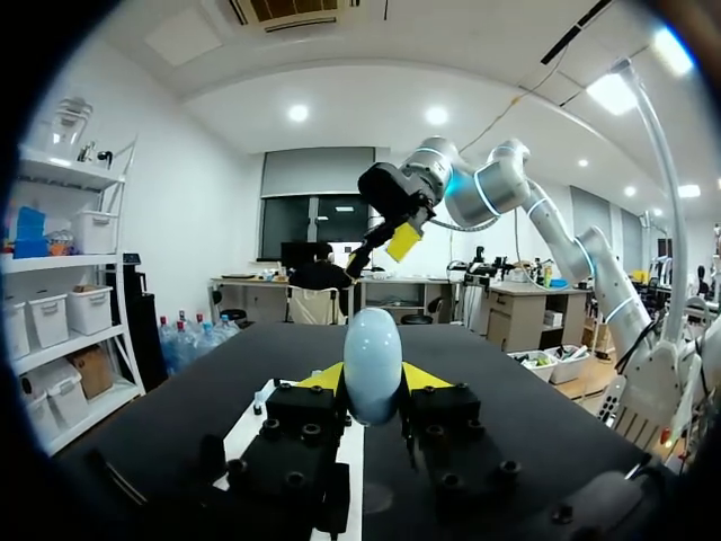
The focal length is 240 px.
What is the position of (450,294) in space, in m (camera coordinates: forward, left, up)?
(2.608, -0.896, -0.223)

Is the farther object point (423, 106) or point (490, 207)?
point (423, 106)

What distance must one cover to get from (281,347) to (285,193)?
9.666ft

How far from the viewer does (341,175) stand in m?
2.953

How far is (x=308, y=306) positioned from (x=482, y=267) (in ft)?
4.978

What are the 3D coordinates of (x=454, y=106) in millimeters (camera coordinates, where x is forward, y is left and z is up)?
(1754, -795, 1618)

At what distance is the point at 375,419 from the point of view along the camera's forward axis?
0.090 metres

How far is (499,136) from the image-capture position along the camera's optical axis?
6.836 ft

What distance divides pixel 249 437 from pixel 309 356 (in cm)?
27.3

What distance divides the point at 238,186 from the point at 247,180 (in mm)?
246

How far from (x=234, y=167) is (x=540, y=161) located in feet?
13.441

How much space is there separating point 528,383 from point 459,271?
2.315m

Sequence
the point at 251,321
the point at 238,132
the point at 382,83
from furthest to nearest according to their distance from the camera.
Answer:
the point at 251,321, the point at 238,132, the point at 382,83

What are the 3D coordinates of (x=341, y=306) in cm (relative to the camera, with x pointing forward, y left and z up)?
(202.4, 25.6, -26.5)

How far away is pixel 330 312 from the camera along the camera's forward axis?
184.3 centimetres

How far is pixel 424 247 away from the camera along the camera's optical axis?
2.898m

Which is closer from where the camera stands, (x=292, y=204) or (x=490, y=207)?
(x=490, y=207)

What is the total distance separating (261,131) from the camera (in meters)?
2.184

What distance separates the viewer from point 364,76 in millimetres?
1415

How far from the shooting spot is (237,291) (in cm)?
269.8

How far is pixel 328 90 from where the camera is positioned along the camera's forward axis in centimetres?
160.0

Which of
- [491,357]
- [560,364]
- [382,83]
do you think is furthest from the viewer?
[382,83]

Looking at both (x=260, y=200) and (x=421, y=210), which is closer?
(x=421, y=210)
